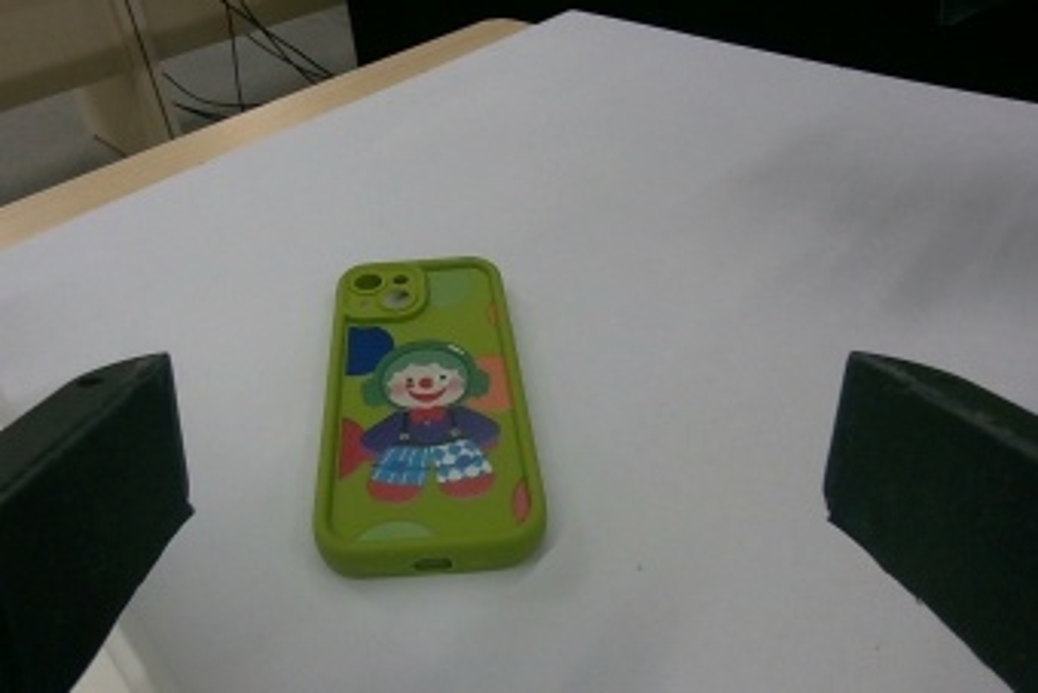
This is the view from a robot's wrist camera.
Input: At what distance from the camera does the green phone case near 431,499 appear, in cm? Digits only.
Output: 22.0
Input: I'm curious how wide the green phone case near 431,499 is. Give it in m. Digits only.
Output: 0.074
